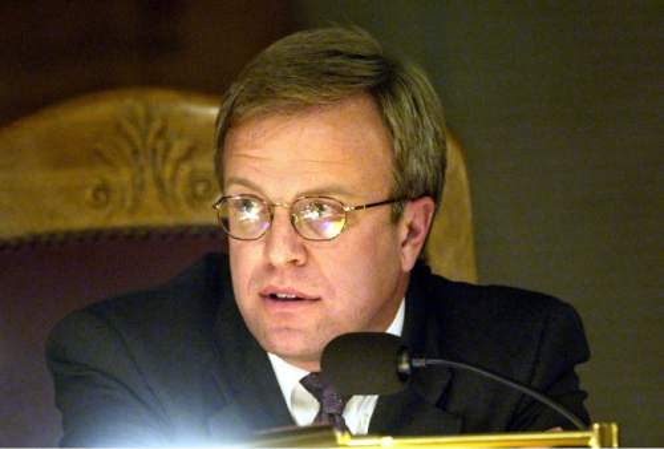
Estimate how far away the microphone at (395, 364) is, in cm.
682.8
